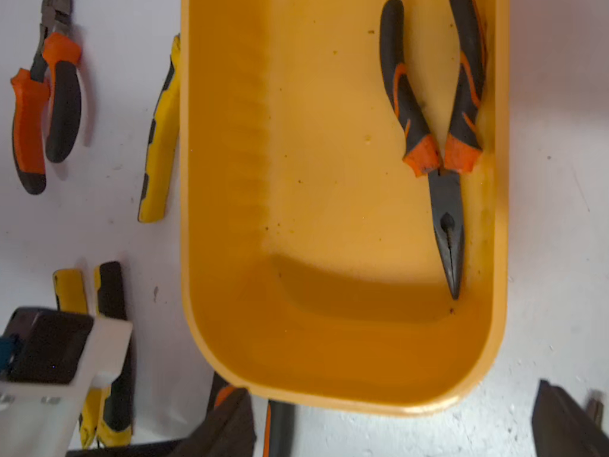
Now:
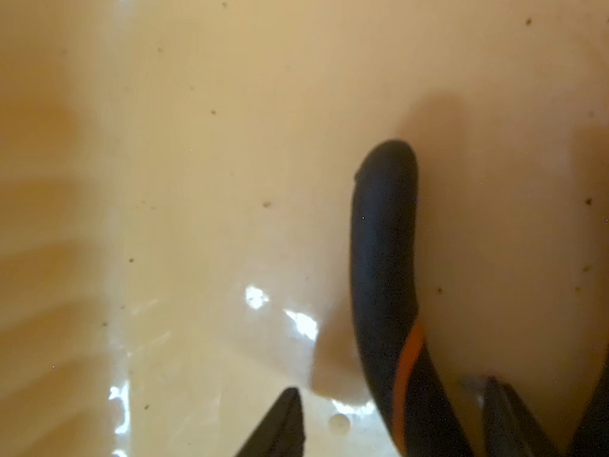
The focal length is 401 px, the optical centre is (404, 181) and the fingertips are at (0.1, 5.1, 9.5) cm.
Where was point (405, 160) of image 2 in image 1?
[398, 2]
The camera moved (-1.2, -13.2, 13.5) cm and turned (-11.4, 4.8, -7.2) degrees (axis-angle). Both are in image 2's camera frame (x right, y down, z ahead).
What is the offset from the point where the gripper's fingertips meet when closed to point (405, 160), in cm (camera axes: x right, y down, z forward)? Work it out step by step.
Same point in image 1: (398, 2)
Lens distortion: small, but non-square pixels can throw off triangulation
Estimated depth ~ 7.7 cm
Right of the camera = (x - centre x) * depth / focal length = (405 - 404) * 7.7 / 401 = 0.0 cm
Down from the camera = (y - centre y) * depth / focal length = (160 - 181) * 7.7 / 401 = -0.4 cm
Offset = (right, down, depth) - fingertips = (0.0, -0.4, 7.7) - (0.1, 5.1, 9.5) = (-0.1, -5.5, -1.8) cm
Would the fingertips close on that exact spot? no
